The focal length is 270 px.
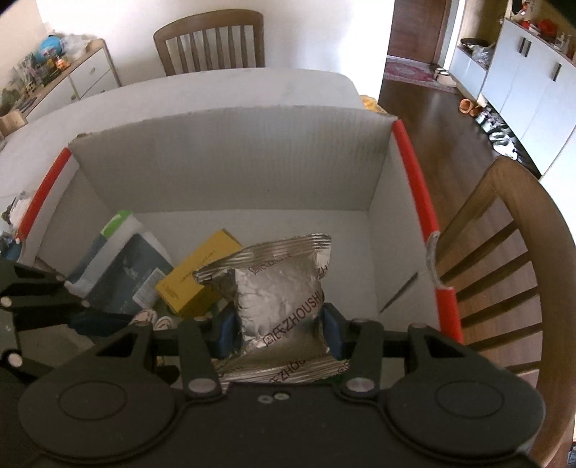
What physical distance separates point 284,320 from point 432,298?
0.239 ft

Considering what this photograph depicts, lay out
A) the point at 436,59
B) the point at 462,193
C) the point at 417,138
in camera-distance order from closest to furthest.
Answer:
the point at 462,193 < the point at 417,138 < the point at 436,59

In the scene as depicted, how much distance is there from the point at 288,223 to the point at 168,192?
0.119 metres

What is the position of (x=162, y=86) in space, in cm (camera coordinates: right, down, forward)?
(-23.5, -31.1, 42.1)

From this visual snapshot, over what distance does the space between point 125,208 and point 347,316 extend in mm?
248

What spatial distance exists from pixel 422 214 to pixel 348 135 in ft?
0.281

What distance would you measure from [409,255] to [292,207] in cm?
13.2

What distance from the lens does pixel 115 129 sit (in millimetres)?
172

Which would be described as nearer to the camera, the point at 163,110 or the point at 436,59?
the point at 163,110

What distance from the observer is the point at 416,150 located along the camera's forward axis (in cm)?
140.3

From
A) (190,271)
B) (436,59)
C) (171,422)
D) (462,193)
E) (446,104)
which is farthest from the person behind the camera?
(436,59)

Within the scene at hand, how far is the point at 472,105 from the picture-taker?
63.99 inches

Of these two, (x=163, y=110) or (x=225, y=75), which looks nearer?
(x=163, y=110)

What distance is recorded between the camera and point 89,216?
0.217 m

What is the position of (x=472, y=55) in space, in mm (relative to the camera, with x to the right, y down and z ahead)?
(1722, -1730, 1494)

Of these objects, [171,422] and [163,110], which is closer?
[171,422]

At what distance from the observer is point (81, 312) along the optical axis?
0.127 metres

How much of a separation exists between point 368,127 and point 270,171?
0.283 ft

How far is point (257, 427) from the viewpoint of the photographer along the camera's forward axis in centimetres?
4.4

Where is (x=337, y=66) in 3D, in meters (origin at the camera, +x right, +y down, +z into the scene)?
(0.248, -0.810, 1.000)

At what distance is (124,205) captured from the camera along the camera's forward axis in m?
0.250

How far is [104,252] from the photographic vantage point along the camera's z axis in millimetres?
168

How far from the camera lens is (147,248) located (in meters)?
0.194
